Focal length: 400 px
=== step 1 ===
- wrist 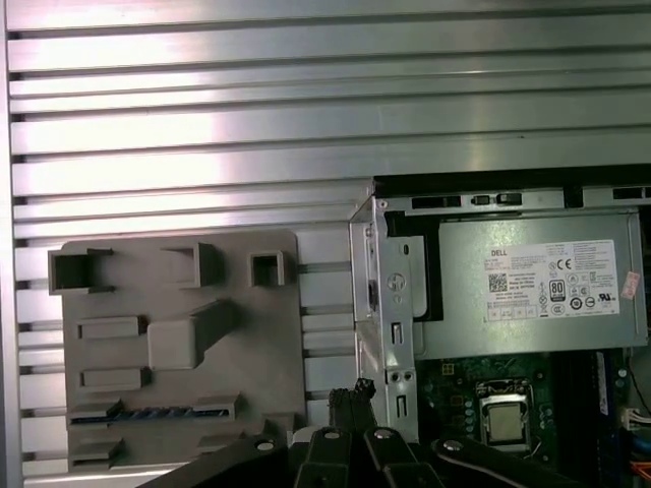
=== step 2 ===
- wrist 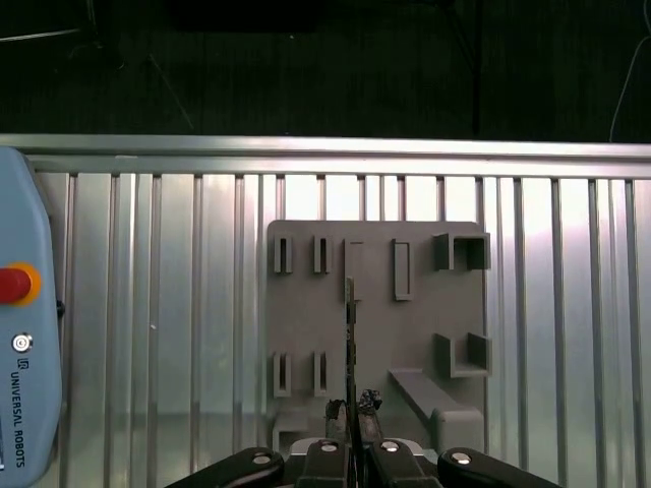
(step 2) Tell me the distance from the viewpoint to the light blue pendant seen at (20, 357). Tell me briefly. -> Roughly 336 millimeters.
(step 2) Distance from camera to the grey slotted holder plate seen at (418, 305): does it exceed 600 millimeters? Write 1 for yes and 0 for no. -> 0
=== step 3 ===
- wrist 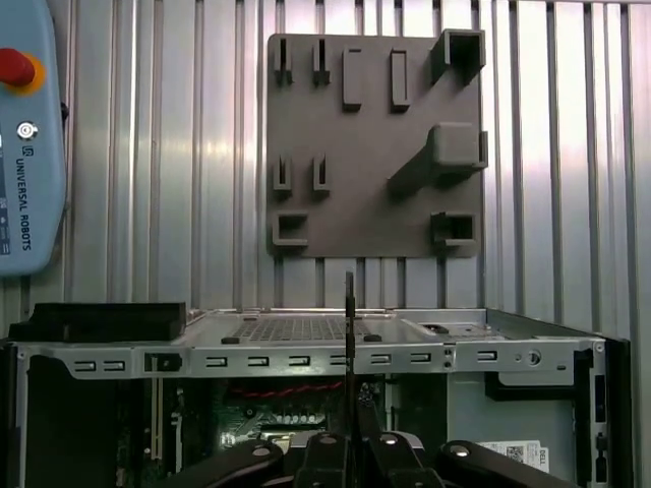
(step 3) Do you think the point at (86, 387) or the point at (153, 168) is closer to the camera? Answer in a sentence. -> That's the point at (86, 387).
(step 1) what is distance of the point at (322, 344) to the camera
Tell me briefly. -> About 378 millimeters from the camera.
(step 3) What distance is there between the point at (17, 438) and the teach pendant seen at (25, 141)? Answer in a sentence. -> I get 252 millimeters.
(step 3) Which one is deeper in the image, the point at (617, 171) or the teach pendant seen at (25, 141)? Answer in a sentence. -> The point at (617, 171) is further.
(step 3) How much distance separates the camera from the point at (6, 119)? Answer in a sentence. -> It's about 342 millimeters away.
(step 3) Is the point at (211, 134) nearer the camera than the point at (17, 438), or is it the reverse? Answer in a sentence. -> The point at (17, 438) is closest.
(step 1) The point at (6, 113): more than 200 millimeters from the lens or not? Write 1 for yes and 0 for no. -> 1
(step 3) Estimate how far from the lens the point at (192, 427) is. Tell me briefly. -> Looks like 314 millimeters.
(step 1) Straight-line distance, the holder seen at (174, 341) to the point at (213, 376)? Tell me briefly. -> Roughly 152 millimeters in a straight line.
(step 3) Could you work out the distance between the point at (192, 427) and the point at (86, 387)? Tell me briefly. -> Estimated: 87 millimeters.
